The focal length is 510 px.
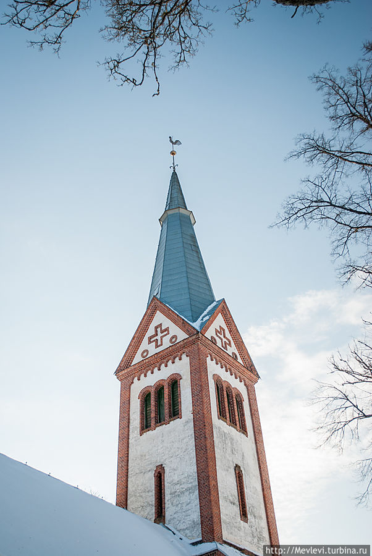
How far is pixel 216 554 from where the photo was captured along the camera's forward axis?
1584cm

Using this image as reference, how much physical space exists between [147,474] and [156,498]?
1.06m

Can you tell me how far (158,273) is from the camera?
1105 inches

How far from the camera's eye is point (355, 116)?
29.8 ft

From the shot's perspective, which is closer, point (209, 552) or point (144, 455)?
point (209, 552)

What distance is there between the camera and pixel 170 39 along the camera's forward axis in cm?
849

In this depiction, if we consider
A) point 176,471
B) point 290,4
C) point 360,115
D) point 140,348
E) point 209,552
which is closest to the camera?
point 290,4

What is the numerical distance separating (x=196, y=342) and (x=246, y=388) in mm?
3926

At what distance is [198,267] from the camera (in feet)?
92.1

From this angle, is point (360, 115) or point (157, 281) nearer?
point (360, 115)

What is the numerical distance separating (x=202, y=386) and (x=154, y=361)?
3411 mm

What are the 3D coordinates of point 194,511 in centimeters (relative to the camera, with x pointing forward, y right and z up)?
(1761, 29, -804)

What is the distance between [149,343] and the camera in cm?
2438

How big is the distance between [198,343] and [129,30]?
1569 cm

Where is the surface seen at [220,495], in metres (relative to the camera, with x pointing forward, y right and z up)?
(18.03, 1.23, -7.67)

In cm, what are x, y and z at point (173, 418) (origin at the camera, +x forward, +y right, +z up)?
(2064, -51, -566)

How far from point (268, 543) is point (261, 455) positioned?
3635 mm

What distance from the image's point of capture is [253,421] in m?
23.0

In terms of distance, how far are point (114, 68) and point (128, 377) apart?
17.5 m

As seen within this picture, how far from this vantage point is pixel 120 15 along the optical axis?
790 cm

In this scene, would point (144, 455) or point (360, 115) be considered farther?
point (144, 455)

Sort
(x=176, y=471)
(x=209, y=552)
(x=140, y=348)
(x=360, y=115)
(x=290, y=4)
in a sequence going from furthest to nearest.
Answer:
1. (x=140, y=348)
2. (x=176, y=471)
3. (x=209, y=552)
4. (x=360, y=115)
5. (x=290, y=4)

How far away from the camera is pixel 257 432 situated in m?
22.6
